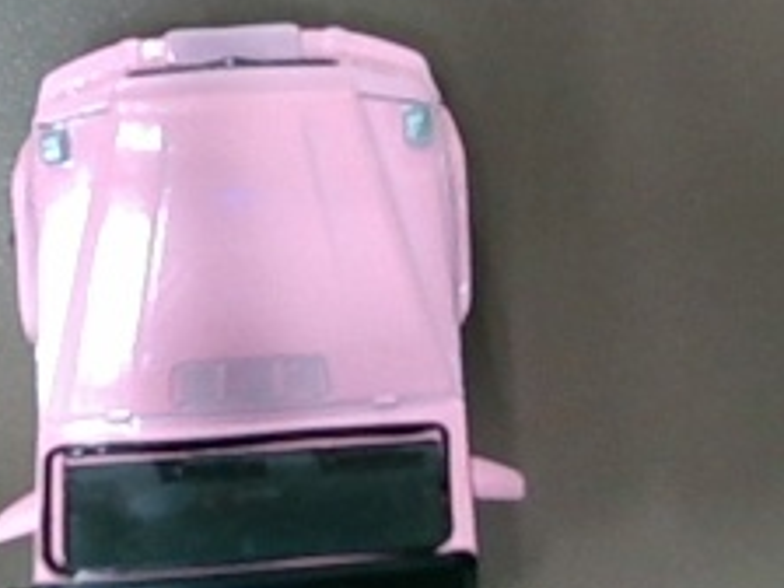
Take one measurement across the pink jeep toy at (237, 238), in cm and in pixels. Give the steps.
Physical size ≈ 5.9 cm
Edges: (221, 30), (263, 564)
Apparent size = √((263 - 221)² + (564 - 30)²) = 536 px
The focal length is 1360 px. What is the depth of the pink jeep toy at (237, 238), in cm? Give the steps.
Depth = focal length · physical size / apparent size = 1360 · 5.9 / 536 = 15.0 cm
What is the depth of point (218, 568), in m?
0.14
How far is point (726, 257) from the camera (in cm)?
18.0
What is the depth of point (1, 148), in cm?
17.2
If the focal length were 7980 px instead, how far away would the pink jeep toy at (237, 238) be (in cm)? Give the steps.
Depth = focal length · physical size / apparent size = 7980 · 5.9 / 536 = 87.8 cm
